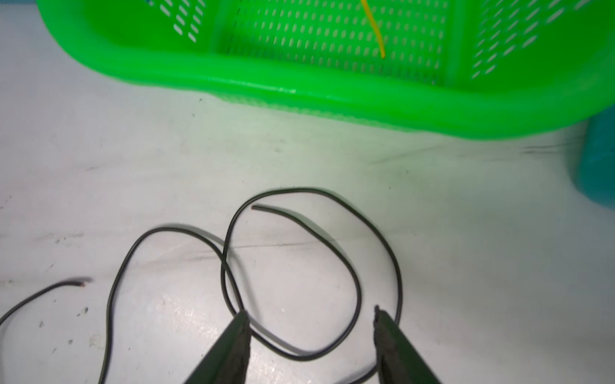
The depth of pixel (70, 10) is 111 mm.
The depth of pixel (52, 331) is 196 mm.
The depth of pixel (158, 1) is 160 mm.
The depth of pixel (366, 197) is 178 mm.
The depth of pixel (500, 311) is 157 mm.
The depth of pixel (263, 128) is 195 mm.
